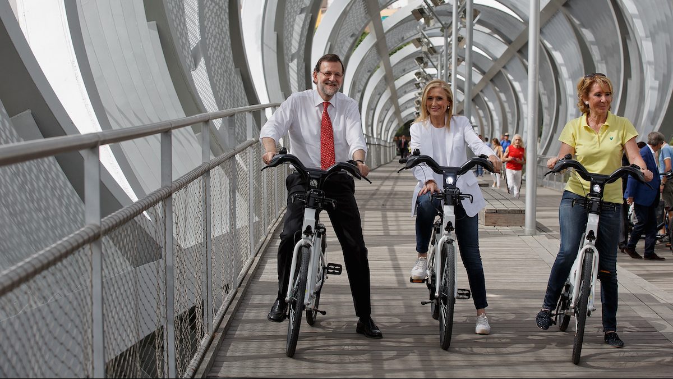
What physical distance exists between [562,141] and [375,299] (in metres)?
1.93

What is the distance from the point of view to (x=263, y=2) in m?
14.7

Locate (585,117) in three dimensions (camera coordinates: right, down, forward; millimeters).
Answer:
(1514, -440, 5117)

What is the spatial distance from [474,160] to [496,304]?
166cm

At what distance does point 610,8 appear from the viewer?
1959 cm

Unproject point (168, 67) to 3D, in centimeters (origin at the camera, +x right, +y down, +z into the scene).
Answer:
(-166, -121, 830)

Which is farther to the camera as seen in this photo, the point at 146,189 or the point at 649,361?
the point at 146,189

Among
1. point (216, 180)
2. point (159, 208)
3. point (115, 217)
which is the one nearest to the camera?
point (115, 217)

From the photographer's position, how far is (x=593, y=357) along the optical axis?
478 centimetres

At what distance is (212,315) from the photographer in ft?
16.4

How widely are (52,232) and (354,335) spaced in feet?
6.29

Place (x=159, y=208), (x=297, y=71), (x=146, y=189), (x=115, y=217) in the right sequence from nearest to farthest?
(x=115, y=217)
(x=159, y=208)
(x=146, y=189)
(x=297, y=71)

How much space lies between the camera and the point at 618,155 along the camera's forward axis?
16.5ft

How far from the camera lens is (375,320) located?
18.6 feet

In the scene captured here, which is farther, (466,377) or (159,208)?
(466,377)

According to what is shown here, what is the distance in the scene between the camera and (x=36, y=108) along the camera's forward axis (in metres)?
4.77

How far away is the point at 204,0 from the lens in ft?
33.7

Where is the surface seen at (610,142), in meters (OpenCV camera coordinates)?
(1.63, -0.28, 5.00)

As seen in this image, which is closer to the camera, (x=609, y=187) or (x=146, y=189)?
(x=609, y=187)

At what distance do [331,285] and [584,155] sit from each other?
2.57m

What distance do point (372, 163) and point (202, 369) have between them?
110 ft

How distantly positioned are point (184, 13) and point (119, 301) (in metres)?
6.12

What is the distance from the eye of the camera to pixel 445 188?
5.11 m
